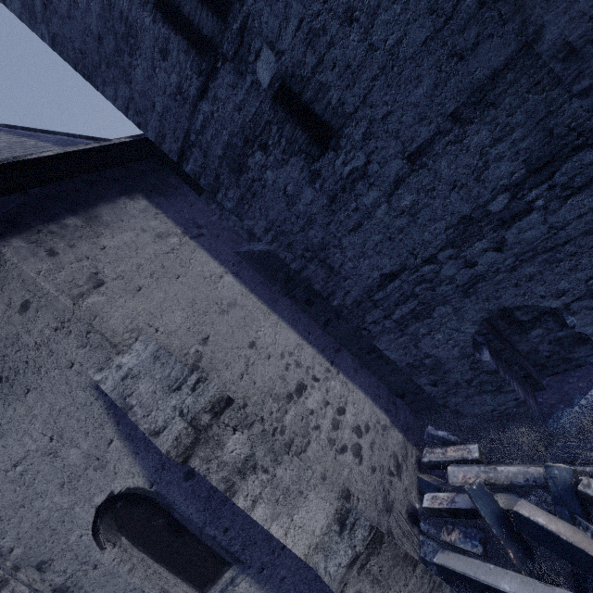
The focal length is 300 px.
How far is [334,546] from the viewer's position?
274cm

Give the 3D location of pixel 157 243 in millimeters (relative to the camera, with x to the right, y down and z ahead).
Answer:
(-2076, -793, 4414)

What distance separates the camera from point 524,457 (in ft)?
13.3

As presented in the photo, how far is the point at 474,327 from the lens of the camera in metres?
4.02

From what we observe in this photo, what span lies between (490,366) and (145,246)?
17.2ft

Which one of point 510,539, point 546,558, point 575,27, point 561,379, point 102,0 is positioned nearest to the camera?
point 546,558

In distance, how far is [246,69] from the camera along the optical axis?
337 cm

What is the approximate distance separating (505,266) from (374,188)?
1773mm

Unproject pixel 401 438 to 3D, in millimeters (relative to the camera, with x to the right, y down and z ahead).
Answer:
(1861, 2516, 5246)

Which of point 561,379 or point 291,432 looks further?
point 561,379

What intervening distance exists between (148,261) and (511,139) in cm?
447

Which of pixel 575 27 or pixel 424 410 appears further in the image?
pixel 424 410

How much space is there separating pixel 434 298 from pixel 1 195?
18.0 ft

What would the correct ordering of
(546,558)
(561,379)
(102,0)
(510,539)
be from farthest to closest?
1. (561,379)
2. (102,0)
3. (510,539)
4. (546,558)

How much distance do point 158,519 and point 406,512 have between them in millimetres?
3510

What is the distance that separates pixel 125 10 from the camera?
352 centimetres

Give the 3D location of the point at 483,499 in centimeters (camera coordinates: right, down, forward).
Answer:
(224, 244, 356)

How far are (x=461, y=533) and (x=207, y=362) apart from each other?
394cm

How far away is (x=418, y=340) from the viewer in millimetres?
4480

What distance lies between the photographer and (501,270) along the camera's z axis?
3.50m

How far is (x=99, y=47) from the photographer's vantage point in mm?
3889

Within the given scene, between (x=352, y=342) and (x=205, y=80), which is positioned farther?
(x=352, y=342)

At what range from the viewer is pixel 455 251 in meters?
3.58
